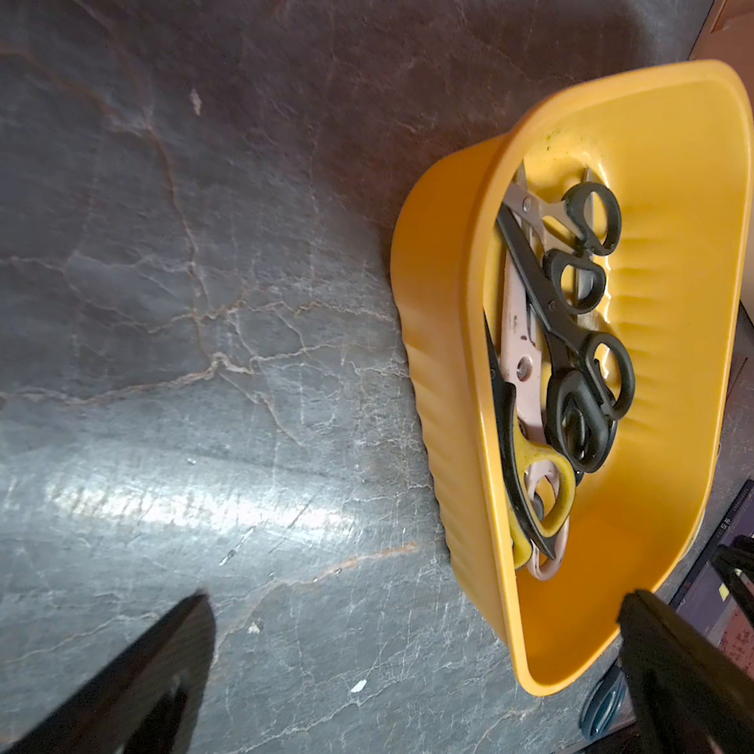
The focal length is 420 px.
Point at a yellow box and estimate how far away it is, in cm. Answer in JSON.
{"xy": [657, 127], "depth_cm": 18.0}
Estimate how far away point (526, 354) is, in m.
0.20
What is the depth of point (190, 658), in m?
0.09
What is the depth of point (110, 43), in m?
0.11
